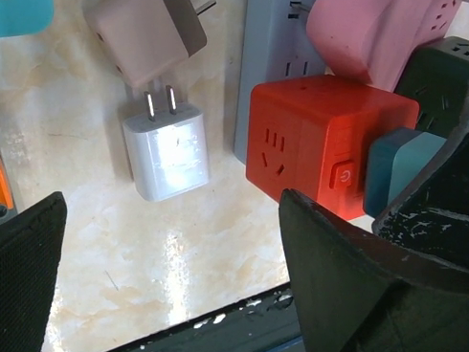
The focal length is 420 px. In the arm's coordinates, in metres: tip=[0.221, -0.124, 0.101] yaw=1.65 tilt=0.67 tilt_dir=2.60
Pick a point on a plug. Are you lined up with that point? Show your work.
Plug: at (164, 134)
Where the gripper would land, going straight down: (106, 130)
Error right in the picture ≈ 0.023 m
Error up in the picture ≈ 0.003 m
Picture right, in the arm's axes = (cos(yaw), sin(yaw)) = (cos(1.65), sin(1.65)) = (-0.079, 0.997)
Picture up, in the arm's axes = (-sin(yaw), cos(yaw)) = (-0.997, -0.079)
Move = error right × picture right + error up × picture up = 0.023 × (-0.079, 0.997) + 0.003 × (-0.997, -0.079) = (-0.005, 0.023) m
Target = tip + move = (0.221, -0.124) + (-0.005, 0.023) = (0.216, -0.101) m
Distance to move = √((-0.005)² + 0.023²) = 0.024 m
Lined up (within 0.02 m)? 0.024 ≥ 0.02, so no
